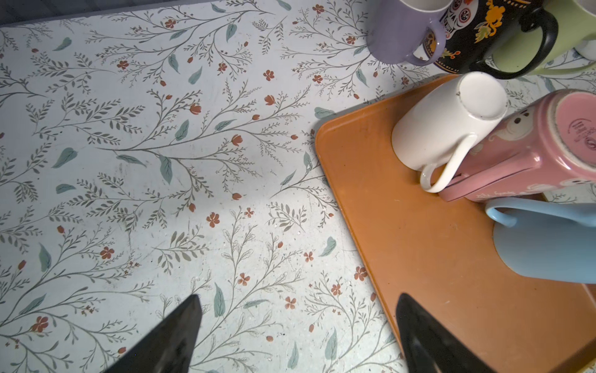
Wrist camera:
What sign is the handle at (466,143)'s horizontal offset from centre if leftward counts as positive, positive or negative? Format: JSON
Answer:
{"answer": "negative"}
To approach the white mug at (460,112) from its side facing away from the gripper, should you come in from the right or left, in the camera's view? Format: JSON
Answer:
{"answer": "right"}
